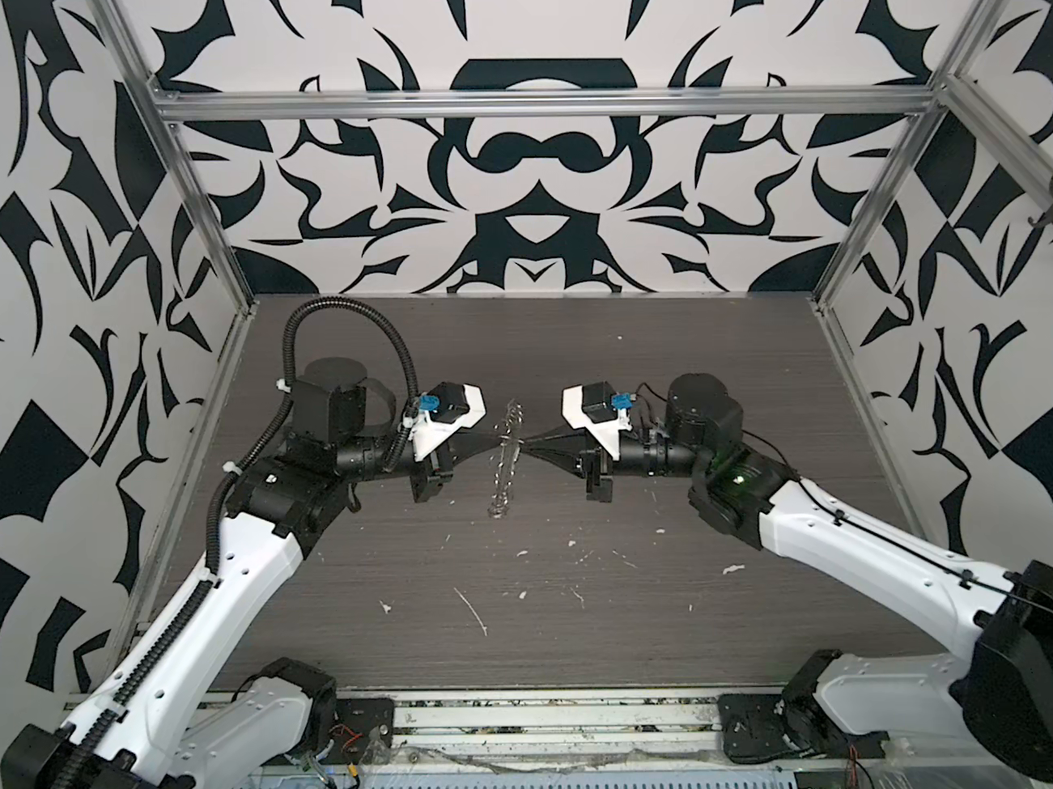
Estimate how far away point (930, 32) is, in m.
0.89
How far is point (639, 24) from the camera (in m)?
0.87
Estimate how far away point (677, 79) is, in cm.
94.1
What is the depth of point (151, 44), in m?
0.88
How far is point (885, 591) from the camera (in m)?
0.49
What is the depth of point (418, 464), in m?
0.62
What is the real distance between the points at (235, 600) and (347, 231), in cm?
80.5
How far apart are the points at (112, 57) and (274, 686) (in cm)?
86.1
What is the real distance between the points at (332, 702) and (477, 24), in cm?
88.9
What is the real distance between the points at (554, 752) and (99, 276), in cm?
86.2
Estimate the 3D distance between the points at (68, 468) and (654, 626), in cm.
80.8
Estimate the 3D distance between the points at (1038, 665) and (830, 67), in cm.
84.5
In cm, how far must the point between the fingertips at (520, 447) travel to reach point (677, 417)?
17.9
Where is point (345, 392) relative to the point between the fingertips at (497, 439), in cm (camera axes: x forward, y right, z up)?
-13.2, -13.5, 5.9
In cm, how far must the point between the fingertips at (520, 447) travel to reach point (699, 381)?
20.6
